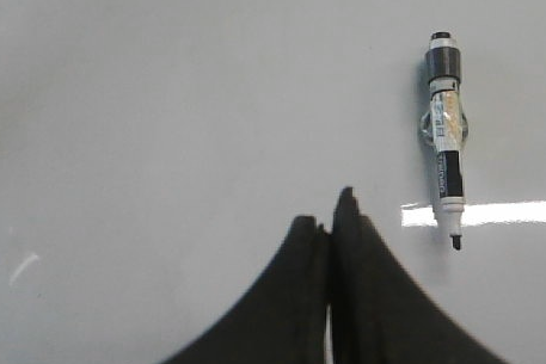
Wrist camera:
Side to side, the width of the marker seen at (x=443, y=55) is about 2 centimeters.
In camera coordinates, the marker seen at (x=443, y=55) has a depth of 37 centimeters.
The actual length of the marker seen at (x=443, y=55) is close to 14 centimeters.
